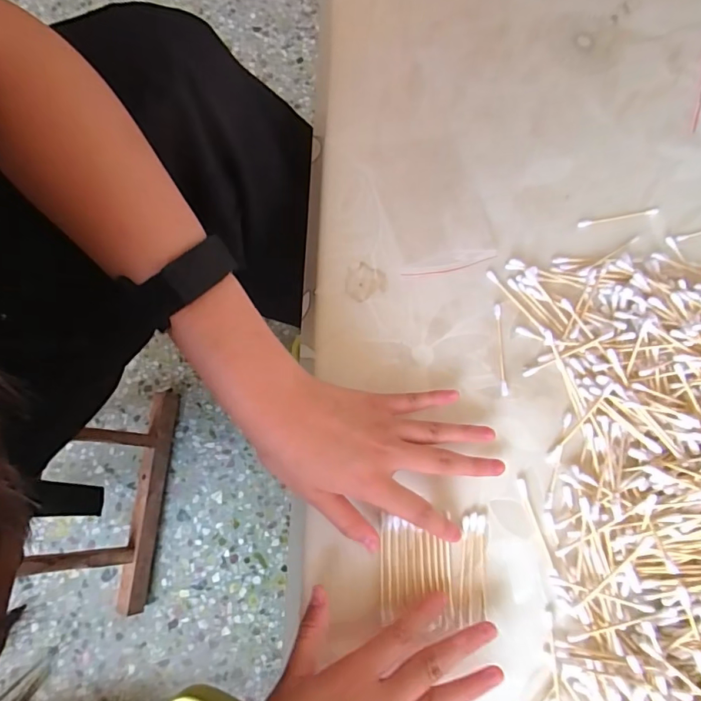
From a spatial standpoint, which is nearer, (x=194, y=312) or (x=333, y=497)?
(x=194, y=312)

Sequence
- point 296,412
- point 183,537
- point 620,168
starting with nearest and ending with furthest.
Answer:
point 296,412
point 620,168
point 183,537

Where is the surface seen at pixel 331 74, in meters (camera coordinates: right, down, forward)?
(-0.016, -0.238, 0.400)

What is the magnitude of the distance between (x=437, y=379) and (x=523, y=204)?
16.3cm

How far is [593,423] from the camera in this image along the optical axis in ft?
1.071

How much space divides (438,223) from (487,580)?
260mm

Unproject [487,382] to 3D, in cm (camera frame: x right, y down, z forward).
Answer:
(10.0, 2.3, 33.9)

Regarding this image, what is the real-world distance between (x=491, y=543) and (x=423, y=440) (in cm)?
8.6

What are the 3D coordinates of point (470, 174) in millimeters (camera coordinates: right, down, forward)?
(99, -144, 381)

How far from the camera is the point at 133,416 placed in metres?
0.720

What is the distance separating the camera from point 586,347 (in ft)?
1.109

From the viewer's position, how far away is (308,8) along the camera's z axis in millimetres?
957

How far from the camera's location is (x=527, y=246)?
1.199ft

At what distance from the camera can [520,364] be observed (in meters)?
0.343

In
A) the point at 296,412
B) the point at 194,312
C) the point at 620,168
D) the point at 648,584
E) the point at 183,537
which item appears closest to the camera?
the point at 194,312

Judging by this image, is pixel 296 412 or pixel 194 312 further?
pixel 296 412

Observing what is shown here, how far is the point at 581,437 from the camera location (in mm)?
328

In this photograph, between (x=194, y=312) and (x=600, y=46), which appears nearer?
(x=194, y=312)

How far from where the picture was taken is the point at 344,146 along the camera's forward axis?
0.382m

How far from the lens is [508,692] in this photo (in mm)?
289

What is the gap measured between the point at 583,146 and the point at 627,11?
156 millimetres

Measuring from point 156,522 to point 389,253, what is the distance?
0.542 meters

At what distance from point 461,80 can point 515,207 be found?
0.424ft
